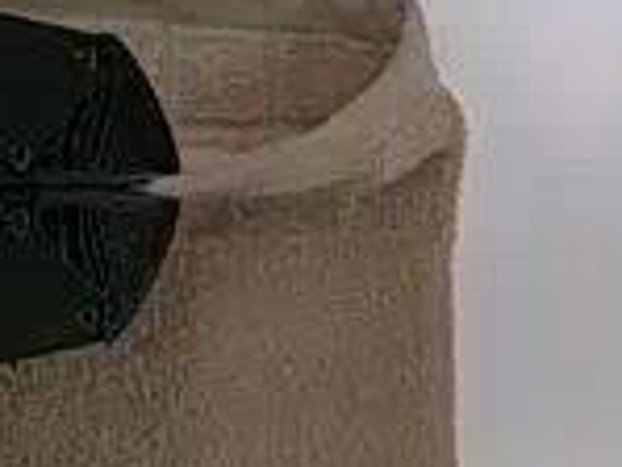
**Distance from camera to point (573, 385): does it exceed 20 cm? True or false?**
True.

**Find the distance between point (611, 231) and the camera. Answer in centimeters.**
30.7

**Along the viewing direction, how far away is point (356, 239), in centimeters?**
26.2

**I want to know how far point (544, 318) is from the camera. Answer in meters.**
0.296

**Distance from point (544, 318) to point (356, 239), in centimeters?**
7.8

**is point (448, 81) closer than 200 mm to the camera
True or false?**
False.

